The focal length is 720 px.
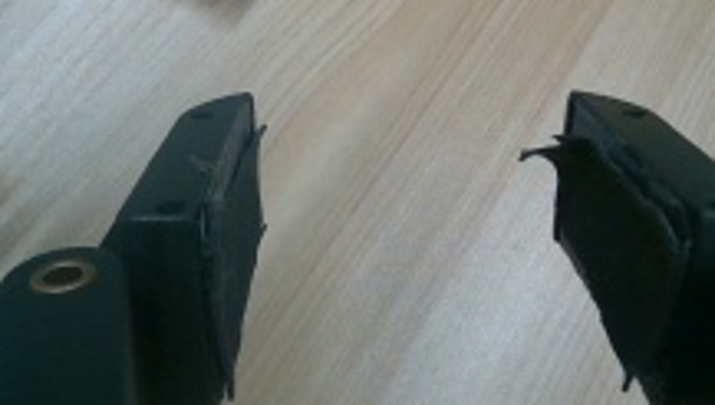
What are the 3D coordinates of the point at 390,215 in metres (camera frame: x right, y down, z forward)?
(0.008, 0.003, 0.171)

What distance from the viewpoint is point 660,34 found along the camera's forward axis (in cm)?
20.7

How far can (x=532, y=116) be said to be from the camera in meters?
0.188

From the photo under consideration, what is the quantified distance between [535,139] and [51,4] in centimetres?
12.5

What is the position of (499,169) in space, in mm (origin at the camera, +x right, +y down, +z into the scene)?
(36, -8, 181)

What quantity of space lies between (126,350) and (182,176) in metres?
0.027

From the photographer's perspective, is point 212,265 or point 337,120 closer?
point 212,265

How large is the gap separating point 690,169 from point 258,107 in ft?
0.362

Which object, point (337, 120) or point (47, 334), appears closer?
point (47, 334)

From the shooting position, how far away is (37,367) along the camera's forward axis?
2.47 inches

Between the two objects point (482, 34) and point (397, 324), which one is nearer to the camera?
point (397, 324)

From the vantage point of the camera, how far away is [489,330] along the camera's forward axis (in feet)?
0.551

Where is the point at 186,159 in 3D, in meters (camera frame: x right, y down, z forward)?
(-0.022, -0.005, 0.090)

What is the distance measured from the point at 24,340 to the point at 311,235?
0.332ft

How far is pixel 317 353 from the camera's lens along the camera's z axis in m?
0.158

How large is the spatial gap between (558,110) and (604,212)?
0.102m

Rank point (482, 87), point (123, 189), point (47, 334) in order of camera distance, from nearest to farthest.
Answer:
point (47, 334) → point (123, 189) → point (482, 87)

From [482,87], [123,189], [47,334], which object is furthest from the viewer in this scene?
[482,87]

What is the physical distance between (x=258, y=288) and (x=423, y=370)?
0.041m

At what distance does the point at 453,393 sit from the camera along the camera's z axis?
0.531 ft

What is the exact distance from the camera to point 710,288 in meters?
0.077

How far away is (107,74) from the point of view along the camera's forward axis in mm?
166

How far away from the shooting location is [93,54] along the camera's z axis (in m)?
0.166
